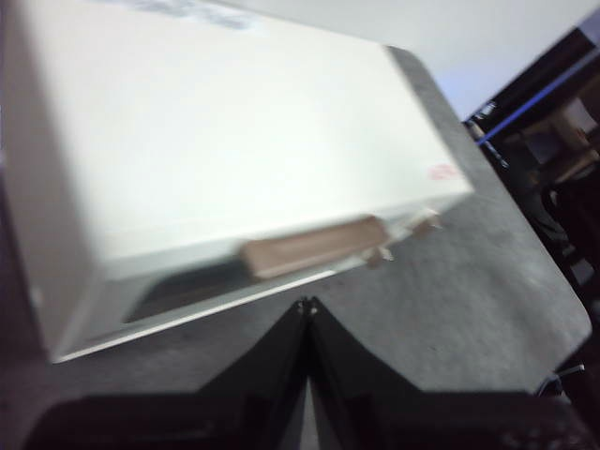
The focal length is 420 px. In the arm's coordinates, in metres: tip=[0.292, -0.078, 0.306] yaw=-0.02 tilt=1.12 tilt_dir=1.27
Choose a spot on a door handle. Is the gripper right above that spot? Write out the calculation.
Door handle: at (312, 247)
Where the gripper would land: (204, 411)
Error right in the picture ≈ 0.059 m
Error up in the picture ≈ 0.112 m
Picture right, in the arm's axes = (cos(yaw), sin(yaw)) = (cos(-0.02), sin(-0.02)) = (1.000, -0.020)
Picture up, in the arm's axes = (-sin(yaw), cos(yaw)) = (0.020, 1.000)
Move = error right × picture right + error up × picture up = 0.059 × (1.000, -0.020) + 0.112 × (0.020, 1.000) = (0.061, 0.111) m
Goal = tip + move = (0.292, -0.078) + (0.061, 0.111) = (0.353, 0.033) m
Distance to move = √(0.061² + 0.111²) = 0.127 m
Lined up (within 0.02 m)? 0.127 ≥ 0.02, so no
